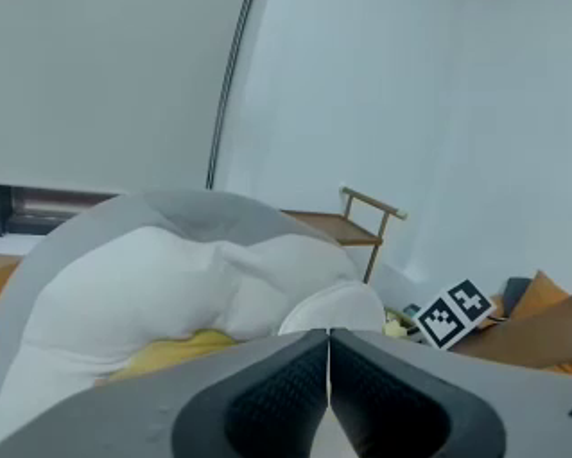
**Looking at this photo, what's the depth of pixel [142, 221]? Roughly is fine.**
16 inches

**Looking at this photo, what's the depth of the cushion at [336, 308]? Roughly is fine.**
18 inches

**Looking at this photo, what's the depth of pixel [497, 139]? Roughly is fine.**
39 inches

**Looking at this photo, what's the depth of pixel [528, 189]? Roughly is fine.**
35 inches

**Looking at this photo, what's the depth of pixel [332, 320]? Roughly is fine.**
17 inches

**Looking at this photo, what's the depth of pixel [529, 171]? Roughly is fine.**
35 inches

